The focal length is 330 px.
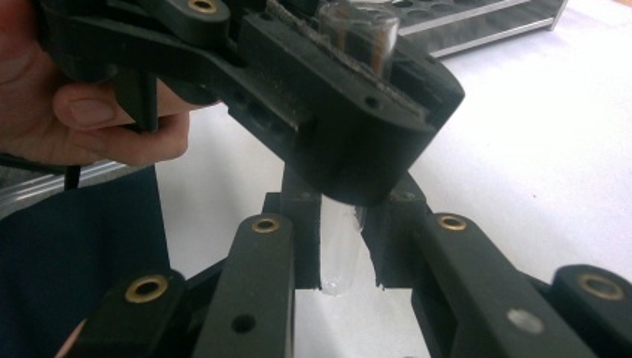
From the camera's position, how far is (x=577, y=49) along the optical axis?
11.57 inches

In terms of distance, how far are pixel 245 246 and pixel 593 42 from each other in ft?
1.263

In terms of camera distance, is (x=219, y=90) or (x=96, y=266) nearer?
(x=219, y=90)

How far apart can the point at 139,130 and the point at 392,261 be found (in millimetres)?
122

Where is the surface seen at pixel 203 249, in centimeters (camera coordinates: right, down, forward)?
(-6.4, 4.1, 18.6)

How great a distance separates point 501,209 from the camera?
0.190 meters

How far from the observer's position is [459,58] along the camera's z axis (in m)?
0.296

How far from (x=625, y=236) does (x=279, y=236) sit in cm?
20.4

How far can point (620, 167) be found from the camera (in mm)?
204

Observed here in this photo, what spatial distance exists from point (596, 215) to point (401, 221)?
175 mm

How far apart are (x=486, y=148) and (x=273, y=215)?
195 millimetres

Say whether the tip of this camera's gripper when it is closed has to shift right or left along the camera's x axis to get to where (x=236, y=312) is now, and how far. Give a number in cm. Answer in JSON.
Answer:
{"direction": "left", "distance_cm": 2.1}

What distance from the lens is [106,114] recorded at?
0.393ft

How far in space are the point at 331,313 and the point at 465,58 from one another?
258 mm

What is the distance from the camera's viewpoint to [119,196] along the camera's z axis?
0.891ft

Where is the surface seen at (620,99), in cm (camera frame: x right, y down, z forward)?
(23.3, -6.1, 24.6)

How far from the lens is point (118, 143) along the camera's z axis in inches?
5.42

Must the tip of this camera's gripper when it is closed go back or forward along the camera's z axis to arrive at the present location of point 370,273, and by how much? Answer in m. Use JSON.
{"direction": "forward", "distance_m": 0.058}

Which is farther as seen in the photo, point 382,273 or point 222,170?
point 222,170

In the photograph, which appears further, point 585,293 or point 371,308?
point 371,308

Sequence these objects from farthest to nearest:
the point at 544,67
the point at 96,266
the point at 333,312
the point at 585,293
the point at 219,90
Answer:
1. the point at 544,67
2. the point at 96,266
3. the point at 333,312
4. the point at 219,90
5. the point at 585,293

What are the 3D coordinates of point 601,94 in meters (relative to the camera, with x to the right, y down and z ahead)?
(0.223, -0.066, 0.251)

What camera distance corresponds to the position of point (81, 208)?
0.859 ft

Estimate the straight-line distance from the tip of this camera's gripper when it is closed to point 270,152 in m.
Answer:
0.131

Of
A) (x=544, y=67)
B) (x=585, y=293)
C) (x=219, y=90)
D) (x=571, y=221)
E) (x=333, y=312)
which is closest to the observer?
(x=585, y=293)

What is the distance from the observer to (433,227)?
0.074 meters

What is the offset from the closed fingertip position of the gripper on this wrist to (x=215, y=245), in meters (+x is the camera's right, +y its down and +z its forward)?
(-0.067, 0.032, 0.075)
